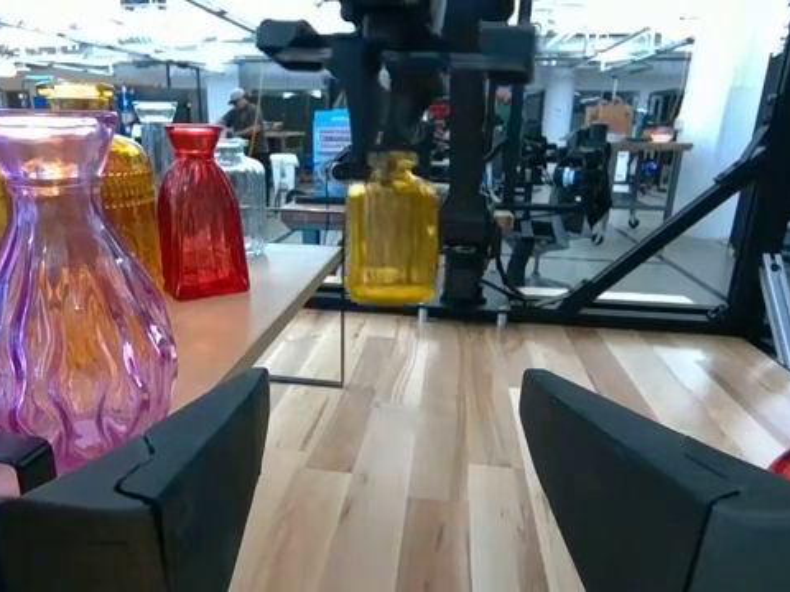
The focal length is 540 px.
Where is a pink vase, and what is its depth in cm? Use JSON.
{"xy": [71, 342], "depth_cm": 15.2}
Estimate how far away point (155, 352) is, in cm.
17.1
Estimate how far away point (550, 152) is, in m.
2.052
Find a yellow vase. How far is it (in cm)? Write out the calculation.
Pixel: (392, 203)
Endpoints: (392, 152), (392, 303)
Size in the image = 303 - 152 = 151 px
Real size ≈ 9.8 cm
Depth = focal length × real size / size in the image = 540 × 9.8 / 151 = 35.0 cm
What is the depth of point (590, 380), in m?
0.573
